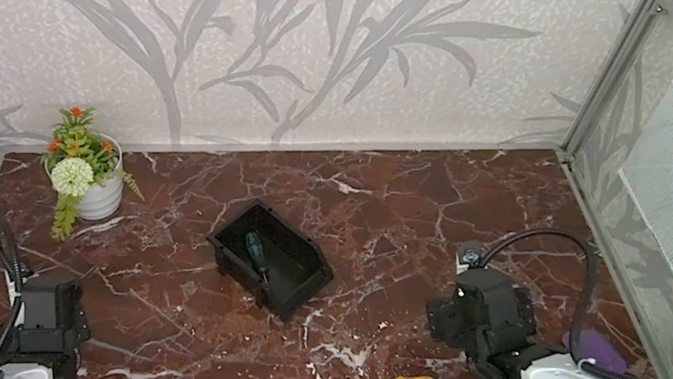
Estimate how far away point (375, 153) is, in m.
1.232
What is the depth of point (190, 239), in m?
1.102
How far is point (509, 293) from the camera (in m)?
0.716
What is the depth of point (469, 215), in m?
1.143
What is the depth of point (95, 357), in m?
0.953
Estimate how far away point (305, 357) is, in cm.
95.4
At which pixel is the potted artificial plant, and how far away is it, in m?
(82, 164), 0.990 m
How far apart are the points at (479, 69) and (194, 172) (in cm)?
57.0
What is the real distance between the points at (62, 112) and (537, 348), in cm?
78.8
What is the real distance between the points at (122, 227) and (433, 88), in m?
0.641
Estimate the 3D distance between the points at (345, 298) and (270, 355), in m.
0.162
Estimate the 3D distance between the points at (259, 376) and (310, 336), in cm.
10.5
